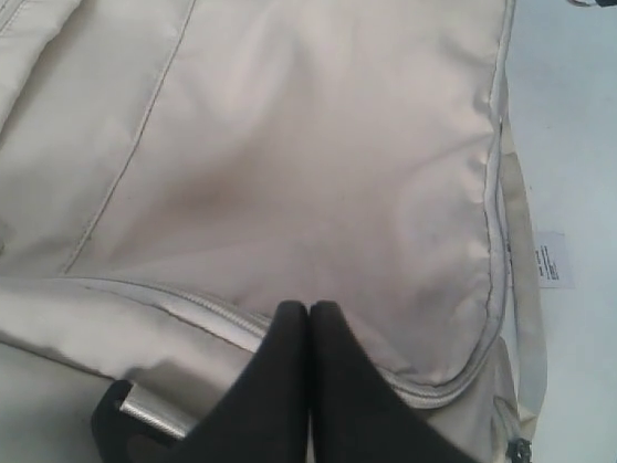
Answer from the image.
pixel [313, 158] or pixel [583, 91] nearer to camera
Pixel [313, 158].

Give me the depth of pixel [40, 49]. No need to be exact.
Around 30 cm.

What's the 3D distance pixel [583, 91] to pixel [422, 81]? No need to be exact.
Around 34 cm.

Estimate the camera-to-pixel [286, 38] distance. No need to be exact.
Around 34 cm.

